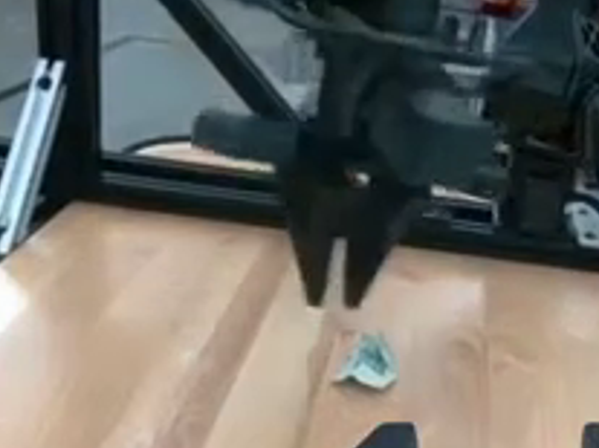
camera depth of the spot at (x=221, y=374): 52.3 cm
the spot at (x=423, y=50) z distance from camera: 48.1 cm
the spot at (x=82, y=356) range from camera: 53.5 cm
